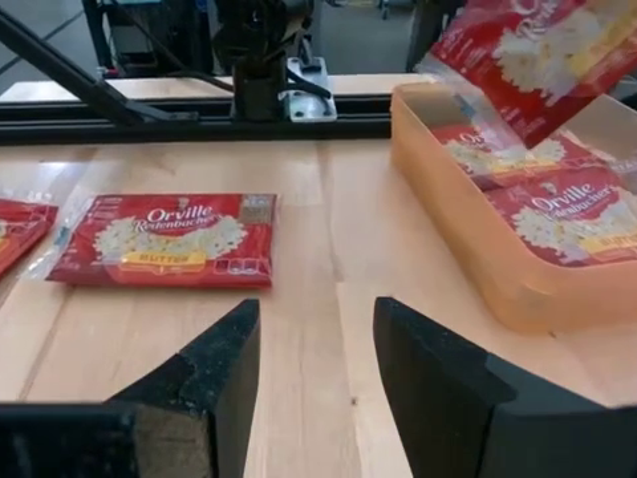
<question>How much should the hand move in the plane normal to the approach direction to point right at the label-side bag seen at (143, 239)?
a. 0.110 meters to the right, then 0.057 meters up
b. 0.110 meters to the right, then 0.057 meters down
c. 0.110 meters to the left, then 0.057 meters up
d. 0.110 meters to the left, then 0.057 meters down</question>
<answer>d.</answer>
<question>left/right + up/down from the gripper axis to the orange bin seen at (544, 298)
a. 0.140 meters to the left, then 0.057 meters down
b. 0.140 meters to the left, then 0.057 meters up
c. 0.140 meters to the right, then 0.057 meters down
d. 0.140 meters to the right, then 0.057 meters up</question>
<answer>c.</answer>
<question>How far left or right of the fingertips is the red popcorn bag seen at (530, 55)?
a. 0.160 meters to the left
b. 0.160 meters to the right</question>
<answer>b.</answer>
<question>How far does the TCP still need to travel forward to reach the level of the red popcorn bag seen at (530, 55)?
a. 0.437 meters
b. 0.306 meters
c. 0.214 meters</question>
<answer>c.</answer>
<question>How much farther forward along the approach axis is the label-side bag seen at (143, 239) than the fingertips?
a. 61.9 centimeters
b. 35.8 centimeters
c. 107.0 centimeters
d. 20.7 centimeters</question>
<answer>d.</answer>
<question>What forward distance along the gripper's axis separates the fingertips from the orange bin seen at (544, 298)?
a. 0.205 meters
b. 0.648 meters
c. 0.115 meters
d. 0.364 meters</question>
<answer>c.</answer>
